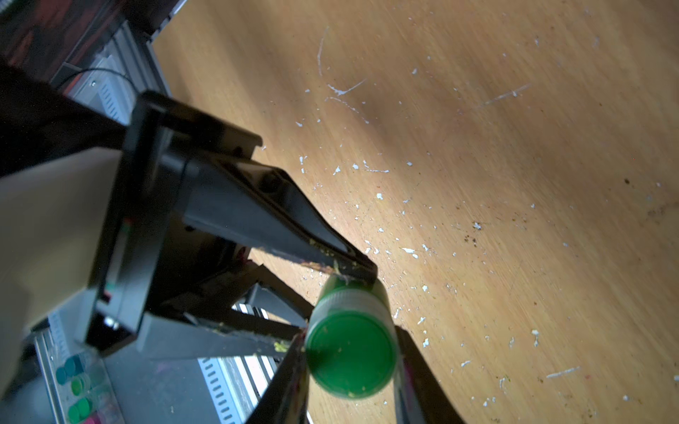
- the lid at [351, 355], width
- 2.9 centimetres
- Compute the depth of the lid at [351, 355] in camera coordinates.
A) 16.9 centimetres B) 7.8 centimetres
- B
